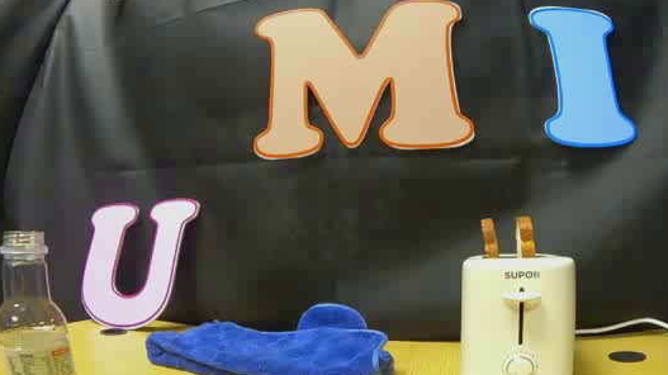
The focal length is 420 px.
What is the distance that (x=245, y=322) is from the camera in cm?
73.7

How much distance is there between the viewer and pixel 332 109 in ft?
2.356

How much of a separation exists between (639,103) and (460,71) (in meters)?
0.327

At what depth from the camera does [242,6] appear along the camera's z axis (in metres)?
0.811

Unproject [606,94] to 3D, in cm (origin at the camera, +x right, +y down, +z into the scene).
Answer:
(45.5, -20.1, 57.4)

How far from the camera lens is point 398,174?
0.678 m

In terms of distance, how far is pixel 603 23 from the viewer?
0.593 m

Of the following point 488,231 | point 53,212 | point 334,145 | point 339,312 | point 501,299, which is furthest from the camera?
point 53,212

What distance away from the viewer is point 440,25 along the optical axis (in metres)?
0.685

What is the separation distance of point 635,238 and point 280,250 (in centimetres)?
61.0

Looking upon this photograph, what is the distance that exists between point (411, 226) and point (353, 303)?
0.615 ft

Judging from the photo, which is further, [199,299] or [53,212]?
[53,212]

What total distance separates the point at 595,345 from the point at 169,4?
1.224m

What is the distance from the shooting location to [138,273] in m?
0.788

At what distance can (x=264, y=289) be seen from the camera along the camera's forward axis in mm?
727

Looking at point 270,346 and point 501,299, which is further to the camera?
point 270,346

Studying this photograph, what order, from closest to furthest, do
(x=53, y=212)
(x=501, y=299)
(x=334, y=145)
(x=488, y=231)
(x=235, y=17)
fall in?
(x=501, y=299) < (x=488, y=231) < (x=334, y=145) < (x=235, y=17) < (x=53, y=212)

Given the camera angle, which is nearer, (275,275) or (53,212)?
(275,275)

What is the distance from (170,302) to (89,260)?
24.5 centimetres

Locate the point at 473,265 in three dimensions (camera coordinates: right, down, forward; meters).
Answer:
(0.149, 0.094, 0.411)

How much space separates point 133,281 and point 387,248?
55.0 cm

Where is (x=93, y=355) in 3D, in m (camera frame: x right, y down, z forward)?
(-0.395, 0.275, 0.514)

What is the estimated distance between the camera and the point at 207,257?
76.0 centimetres
